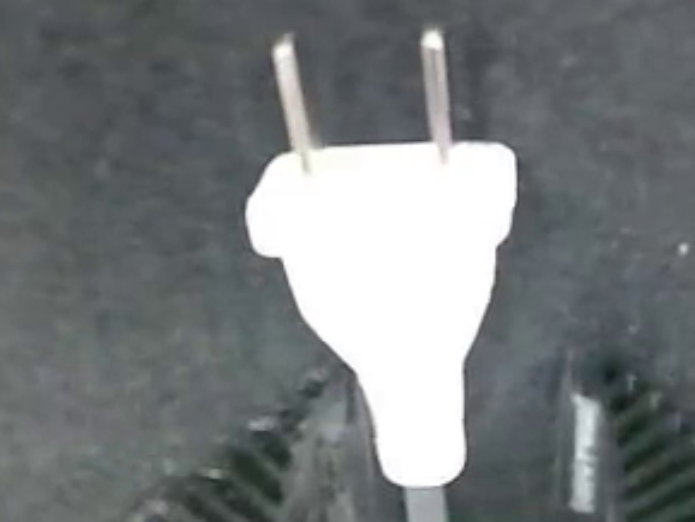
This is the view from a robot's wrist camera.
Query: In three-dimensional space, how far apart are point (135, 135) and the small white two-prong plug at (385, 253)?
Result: Roughly 2.8 centimetres
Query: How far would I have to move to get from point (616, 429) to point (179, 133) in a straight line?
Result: Roughly 5.2 centimetres
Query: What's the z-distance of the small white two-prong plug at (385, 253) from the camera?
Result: Roughly 10.6 centimetres
